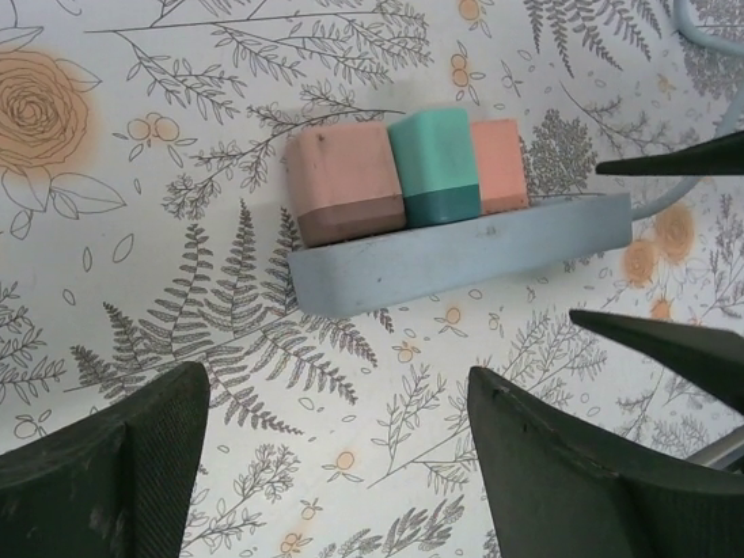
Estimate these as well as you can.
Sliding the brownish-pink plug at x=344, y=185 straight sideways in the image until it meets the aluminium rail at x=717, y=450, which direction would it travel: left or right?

Right.

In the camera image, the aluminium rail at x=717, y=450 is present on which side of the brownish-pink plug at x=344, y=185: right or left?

Right.

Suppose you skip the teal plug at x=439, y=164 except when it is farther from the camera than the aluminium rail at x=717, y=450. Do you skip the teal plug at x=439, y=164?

Yes.

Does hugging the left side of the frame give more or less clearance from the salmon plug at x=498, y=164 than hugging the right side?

More.

